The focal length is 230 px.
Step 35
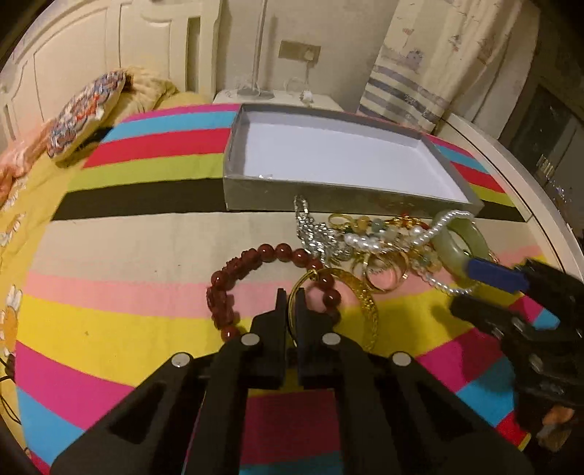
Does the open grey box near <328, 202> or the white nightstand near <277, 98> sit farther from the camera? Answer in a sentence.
For the open grey box near <328, 202> versus the white nightstand near <277, 98>, the deeper object is the white nightstand.
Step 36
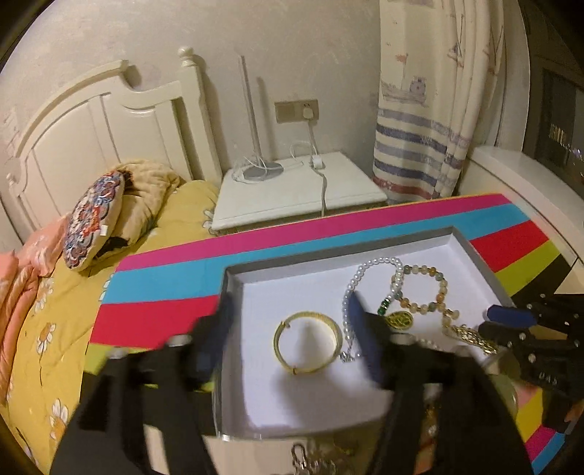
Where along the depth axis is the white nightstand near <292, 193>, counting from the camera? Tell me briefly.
The depth of the white nightstand near <292, 193> is 0.679 m.
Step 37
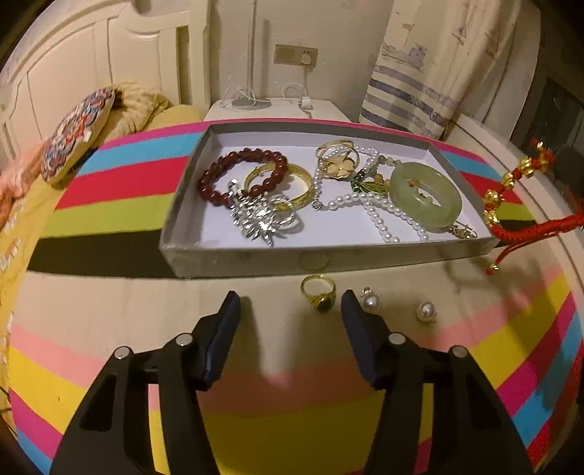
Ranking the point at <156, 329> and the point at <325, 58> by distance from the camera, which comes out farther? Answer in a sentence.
Out of the point at <156, 329> and the point at <325, 58>, the one further from the camera is the point at <325, 58>.
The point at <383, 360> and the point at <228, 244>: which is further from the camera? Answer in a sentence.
Looking at the point at <383, 360> and the point at <228, 244>, the one further back is the point at <228, 244>.
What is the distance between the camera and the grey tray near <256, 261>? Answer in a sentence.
Seen from the camera, the grey tray near <256, 261> lies at a depth of 0.125 m.
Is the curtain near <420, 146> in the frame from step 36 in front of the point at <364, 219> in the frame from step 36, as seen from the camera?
No
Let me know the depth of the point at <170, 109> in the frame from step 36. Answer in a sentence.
The distance between the camera and the point at <170, 109> in the frame from step 36 comes out to 0.653 m.
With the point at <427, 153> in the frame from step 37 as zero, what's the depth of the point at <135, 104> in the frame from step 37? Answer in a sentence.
The front-to-back separation from the point at <427, 153> in the frame from step 37 back to the point at <135, 104> in the frame from step 37 is 0.289 m.
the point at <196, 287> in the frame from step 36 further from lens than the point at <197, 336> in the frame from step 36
Yes
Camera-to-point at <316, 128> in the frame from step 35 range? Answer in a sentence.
Looking through the camera, the point at <316, 128> in the frame from step 35 is about 0.285 m away.
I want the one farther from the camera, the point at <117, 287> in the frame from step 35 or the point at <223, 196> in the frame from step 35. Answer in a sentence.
Of the two, the point at <117, 287> in the frame from step 35 and the point at <223, 196> in the frame from step 35, the farther is the point at <223, 196> in the frame from step 35.
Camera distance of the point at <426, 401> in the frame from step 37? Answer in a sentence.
From the lens, the point at <426, 401> in the frame from step 37 is about 0.093 m away.
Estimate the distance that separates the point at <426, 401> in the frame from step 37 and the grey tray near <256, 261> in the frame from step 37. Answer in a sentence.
A straight line from the point at <426, 401> in the frame from step 37 to the grey tray near <256, 261> in the frame from step 37 would be 0.138 m long.
